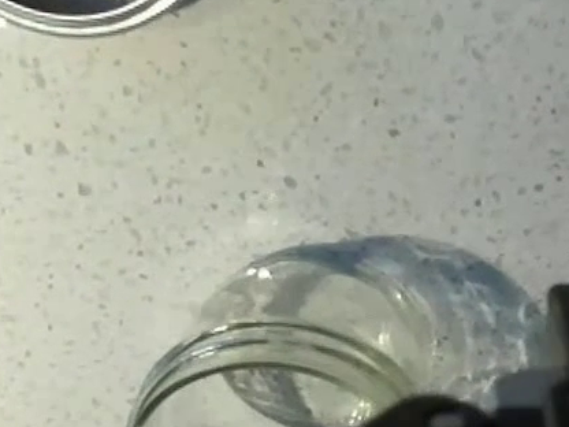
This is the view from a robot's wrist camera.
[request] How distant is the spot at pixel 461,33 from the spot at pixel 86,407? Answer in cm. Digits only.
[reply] 18.4
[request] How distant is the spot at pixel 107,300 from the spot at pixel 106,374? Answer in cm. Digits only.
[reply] 3.0
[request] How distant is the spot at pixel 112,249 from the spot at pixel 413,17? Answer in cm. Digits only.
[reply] 12.1
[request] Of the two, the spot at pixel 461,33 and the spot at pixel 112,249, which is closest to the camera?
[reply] spot at pixel 461,33
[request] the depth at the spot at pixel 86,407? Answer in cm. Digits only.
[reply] 35.7
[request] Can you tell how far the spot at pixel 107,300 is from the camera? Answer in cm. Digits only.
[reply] 33.4
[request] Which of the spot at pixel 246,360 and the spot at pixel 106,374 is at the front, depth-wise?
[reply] spot at pixel 246,360
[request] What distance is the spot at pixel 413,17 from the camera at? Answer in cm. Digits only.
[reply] 27.3
